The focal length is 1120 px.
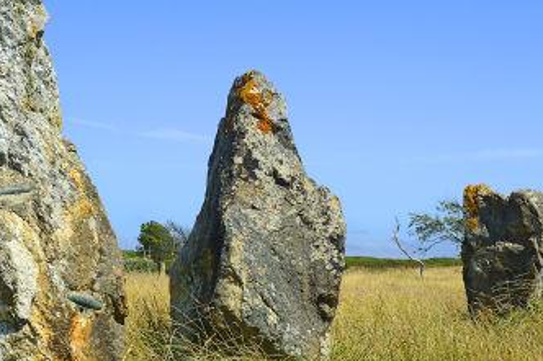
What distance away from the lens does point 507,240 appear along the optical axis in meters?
15.3

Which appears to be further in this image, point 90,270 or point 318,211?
point 318,211

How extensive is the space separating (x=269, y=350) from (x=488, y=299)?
6.20 meters

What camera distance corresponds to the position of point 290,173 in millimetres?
10507

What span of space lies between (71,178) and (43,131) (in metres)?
0.27

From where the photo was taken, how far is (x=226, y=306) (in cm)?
950

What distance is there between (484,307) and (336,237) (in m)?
4.93

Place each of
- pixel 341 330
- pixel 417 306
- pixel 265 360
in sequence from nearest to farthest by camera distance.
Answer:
pixel 265 360 < pixel 341 330 < pixel 417 306

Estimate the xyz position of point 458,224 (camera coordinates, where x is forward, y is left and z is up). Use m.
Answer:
(46.96, -7.89, -1.86)

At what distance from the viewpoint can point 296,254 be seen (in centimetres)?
1013

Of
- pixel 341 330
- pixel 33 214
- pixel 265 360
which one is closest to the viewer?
pixel 33 214

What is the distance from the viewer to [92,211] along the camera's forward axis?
5358mm

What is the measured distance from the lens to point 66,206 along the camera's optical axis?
5231 mm

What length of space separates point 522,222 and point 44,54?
10591 mm

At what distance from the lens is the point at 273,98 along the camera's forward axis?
10718mm

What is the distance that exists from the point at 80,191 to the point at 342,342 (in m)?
5.41

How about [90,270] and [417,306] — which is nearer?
[90,270]

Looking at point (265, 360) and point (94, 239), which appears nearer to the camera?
point (94, 239)

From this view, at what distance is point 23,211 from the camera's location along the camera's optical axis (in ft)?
16.7

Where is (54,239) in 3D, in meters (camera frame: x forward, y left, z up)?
(5.11, 0.99, -0.27)

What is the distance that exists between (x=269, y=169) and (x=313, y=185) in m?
0.54

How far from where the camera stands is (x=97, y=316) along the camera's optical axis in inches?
201

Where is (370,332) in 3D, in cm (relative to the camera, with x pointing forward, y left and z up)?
(1089, -97, -149)
